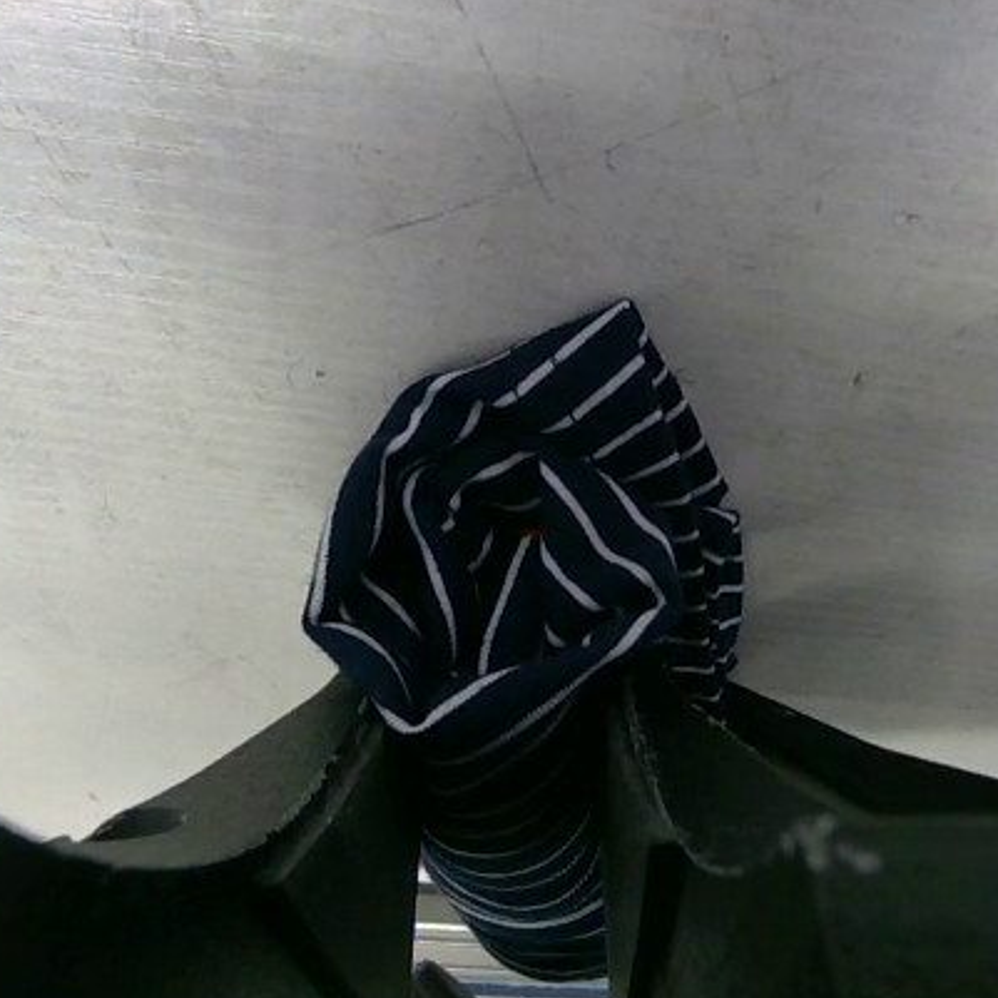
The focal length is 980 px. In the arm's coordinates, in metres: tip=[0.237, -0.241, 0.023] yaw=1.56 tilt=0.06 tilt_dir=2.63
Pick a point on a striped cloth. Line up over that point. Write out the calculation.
Striped cloth: at (528, 531)
Where the gripper would land: (522, 629)
Error right in the picture ≈ 0.002 m
Error up in the picture ≈ 0.025 m
Picture right, in the arm's axes = (cos(yaw), sin(yaw)) = (cos(1.56), sin(1.56)) = (0.011, 1.000)
Picture up, in the arm's axes = (-sin(yaw), cos(yaw)) = (-1.000, 0.011)
Move = error right * picture right + error up * picture up = 0.002 * (0.011, 1.000) + 0.025 * (-1.000, 0.011) = (-0.025, 0.002) m
Target = tip + move = (0.237, -0.241) + (-0.025, 0.002) = (0.212, -0.239) m
Length of the move = sqrt((-0.025)^2 + 0.002^2) = 0.025 m
Lined up before moving (within 0.02 m)? 0.025 >= 0.02, so no
